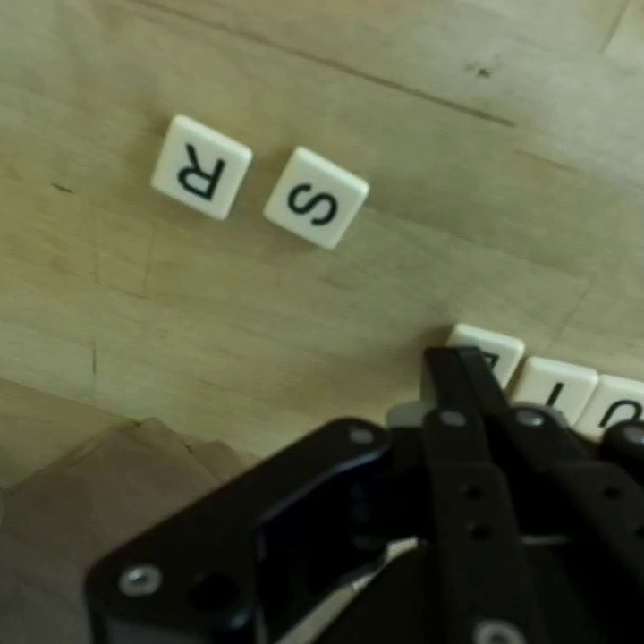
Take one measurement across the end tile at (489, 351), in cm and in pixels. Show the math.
Physical size: about 2.1 cm
Edges: (450, 331), (517, 366)
Size in the image = sqrt((517 - 450)^2 + (366 - 331)^2) = 76 px
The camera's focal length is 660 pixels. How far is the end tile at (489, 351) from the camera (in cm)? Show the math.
Depth = focal length * physical size / size in the image = 660 * 2.1 / 76 = 18.2 cm
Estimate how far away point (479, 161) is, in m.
0.144
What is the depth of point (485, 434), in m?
0.124
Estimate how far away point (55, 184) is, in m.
0.160
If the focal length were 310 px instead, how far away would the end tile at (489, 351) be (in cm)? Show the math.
Depth = focal length * physical size / size in the image = 310 * 2.1 / 76 = 8.6 cm
